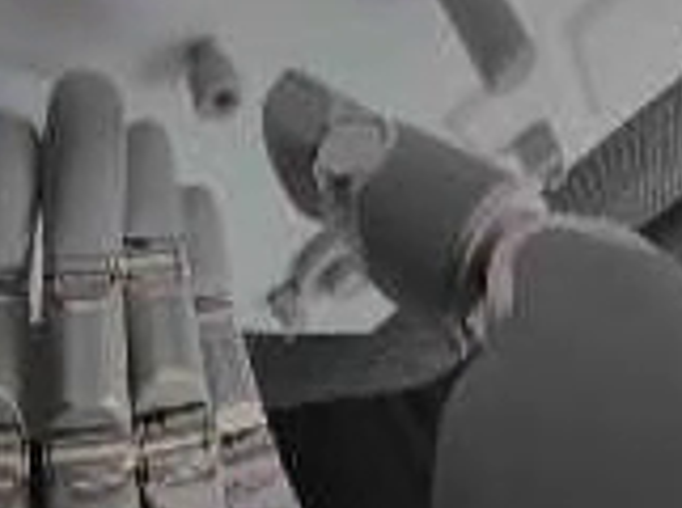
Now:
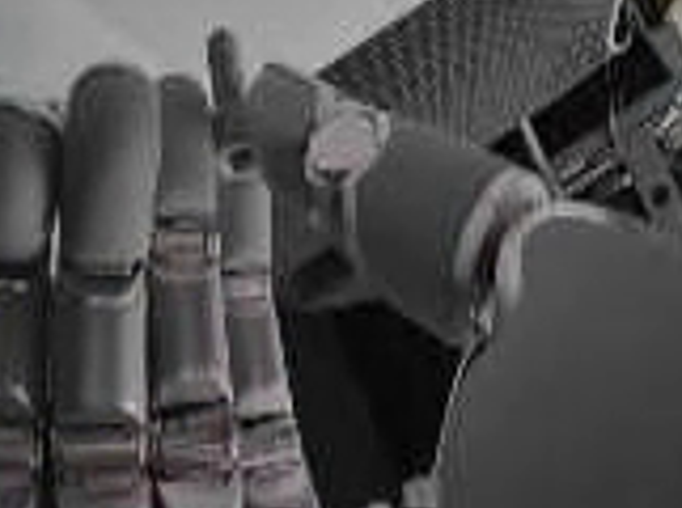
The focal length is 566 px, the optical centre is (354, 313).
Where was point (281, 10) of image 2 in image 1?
[649, 65]
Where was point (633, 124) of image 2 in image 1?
out of view
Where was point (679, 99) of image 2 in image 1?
out of view
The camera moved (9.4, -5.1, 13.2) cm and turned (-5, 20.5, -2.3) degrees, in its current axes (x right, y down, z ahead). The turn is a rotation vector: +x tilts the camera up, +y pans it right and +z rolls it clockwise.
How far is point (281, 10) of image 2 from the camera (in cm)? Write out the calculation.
In image 1: (649, 65)
Lens distortion: too large to triangulate
Depth ≈ 19.7 cm
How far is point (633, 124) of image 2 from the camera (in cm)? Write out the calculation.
In image 1: out of view, so can't triangulate
Depth ≈ 99.3 cm
